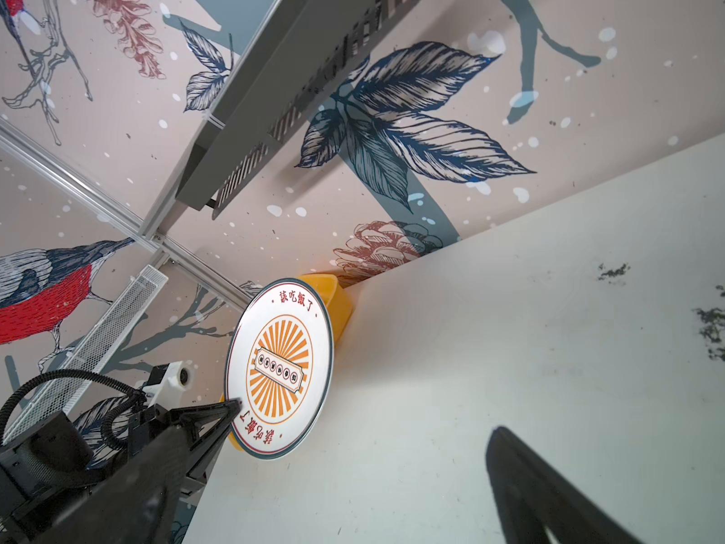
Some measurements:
Give me the range from the camera to the yellow plastic bin near <339, 306>. Reply in plain English.
The image puts the yellow plastic bin near <339, 306> at a depth of 61.1 cm.

What depth does the camera see the spot at pixel <29, 489> at? Reply in plain English.
From the viewpoint of this photo, the spot at pixel <29, 489> is 25.8 cm away.

checking depth order, the spot at pixel <188, 280> or the spot at pixel <500, 211> nearer the camera? Reply in plain English.
Between the spot at pixel <188, 280> and the spot at pixel <500, 211>, the lens is nearest to the spot at pixel <500, 211>.

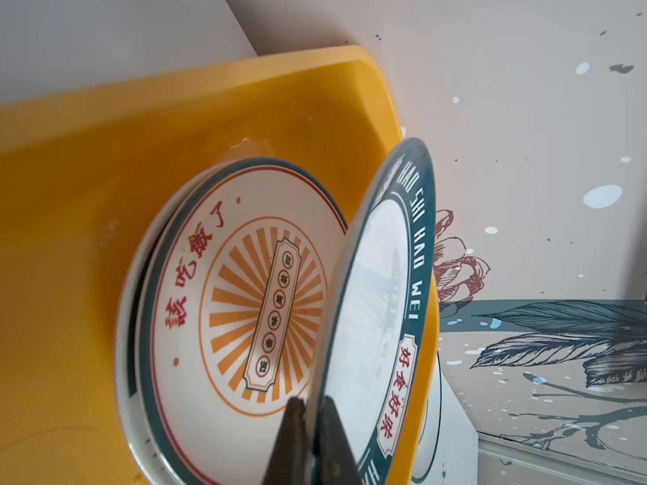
Give me the range from the camera to the spot at pixel <260, 208>. Reply in plain English.
The image puts the spot at pixel <260, 208> at a depth of 17.4 cm.

What depth does the camera see the sunburst plate near <253, 304> at? Reply in plain English.
From the viewpoint of this photo, the sunburst plate near <253, 304> is 16.9 cm away.

checking depth order, the spot at pixel <360, 232> or the spot at pixel <528, 275> nearer the camera? Reply in plain English.
Between the spot at pixel <360, 232> and the spot at pixel <528, 275>, the lens is nearest to the spot at pixel <360, 232>.

